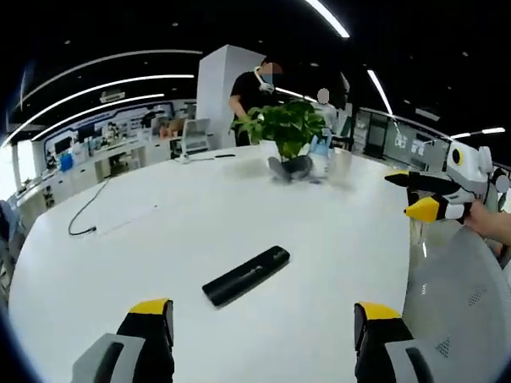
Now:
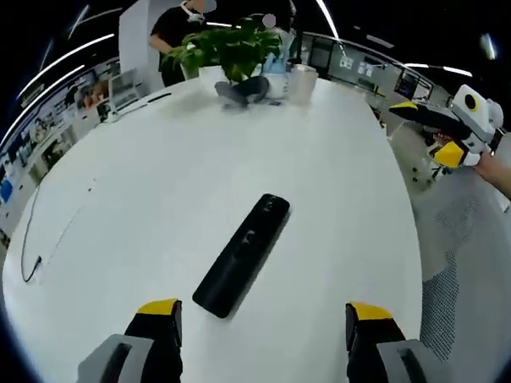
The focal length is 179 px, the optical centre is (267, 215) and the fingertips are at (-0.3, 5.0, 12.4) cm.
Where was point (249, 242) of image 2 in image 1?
[255, 273]
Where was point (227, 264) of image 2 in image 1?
[232, 278]
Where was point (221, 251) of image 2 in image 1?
[231, 269]
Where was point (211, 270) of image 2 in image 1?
[221, 277]
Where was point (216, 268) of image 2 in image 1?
[224, 277]
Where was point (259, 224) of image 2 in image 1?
[265, 263]
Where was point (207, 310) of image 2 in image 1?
[208, 298]
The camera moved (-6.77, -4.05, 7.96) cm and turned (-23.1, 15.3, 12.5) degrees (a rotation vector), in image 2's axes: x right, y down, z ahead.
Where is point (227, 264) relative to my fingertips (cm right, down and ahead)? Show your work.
Match in image 1: (232, 278)
Lens distortion: small
Without the rotation = (232, 278) rotated by (23.1, -15.3, -12.5) degrees = (190, 217)
Disparity in y = 217 - 264 = -47 px
Pixels from centre = 217 - 215 = 2 px
Depth = (focal length * move down - pixels from centre * move ahead) / disparity = (179 * (-4.05) - 2 * 7.96) / (-47) = (-724.95 - 15.92) / (-47) = -740.87 / (-47) = 15.8 cm
Right of the camera ~ -3.7 cm
Down from the camera ~ 4.4 cm
From the fingertips = (right, down, depth) - fingertips = (-3.7, 4.4, 15.8) - (-0.3, 5.0, 12.4) = (-3.4, -0.6, 3.4) cm
Would the fingertips close on that exact spot? no
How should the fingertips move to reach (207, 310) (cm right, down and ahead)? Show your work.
Match in image 1: (208, 298)
Lens distortion: significant, but it mostly cancels in the depth
Without the rotation = (208, 298) rotated by (23.1, -15.3, -12.5) degrees = (172, 241)
Disparity in y = 241 - 310 = -69 px
Pixels from centre = 241 - 215 = 26 px
Depth = (focal length * move down - pixels from centre * move ahead) / disparity = (179 * (-4.05) - 26 * 7.96) / (-69) = (-724.95 - 206.96) / (-69) = -931.91 / (-69) = 13.5 cm
Right of the camera ~ -5.2 cm
Down from the camera ~ 8.3 cm
From the fingertips = (right, down, depth) - fingertips = (-5.2, 8.3, 13.5) - (-0.3, 5.0, 12.4) = (-4.9, 3.3, 1.1) cm
Would the fingertips close on that exact spot? no
